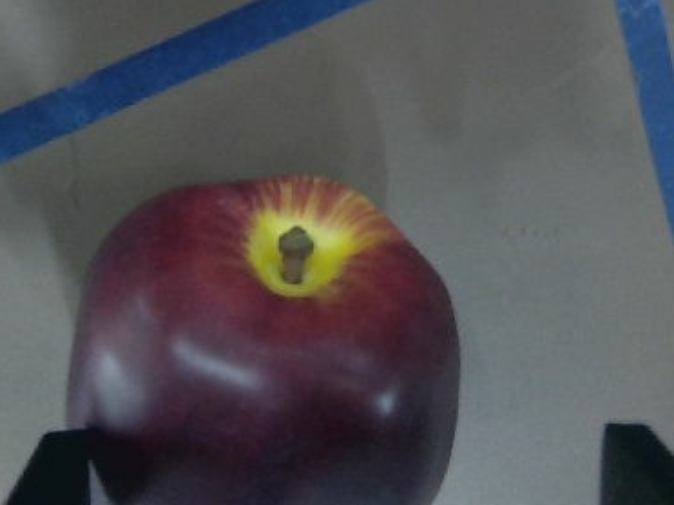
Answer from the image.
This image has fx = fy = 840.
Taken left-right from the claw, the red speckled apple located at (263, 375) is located 14 mm to the left.
